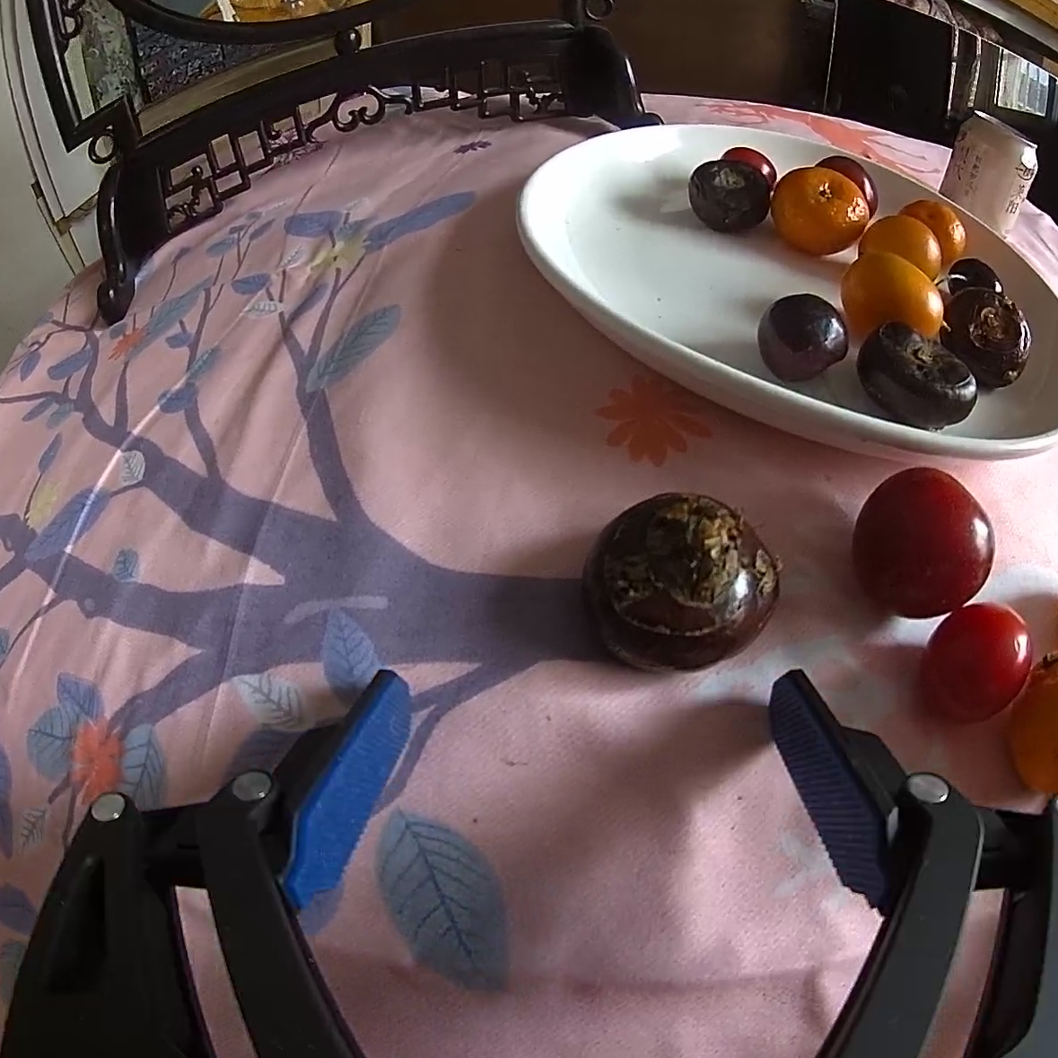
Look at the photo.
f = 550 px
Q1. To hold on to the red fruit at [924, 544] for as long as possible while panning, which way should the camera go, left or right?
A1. right

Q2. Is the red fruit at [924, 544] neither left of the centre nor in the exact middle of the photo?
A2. yes

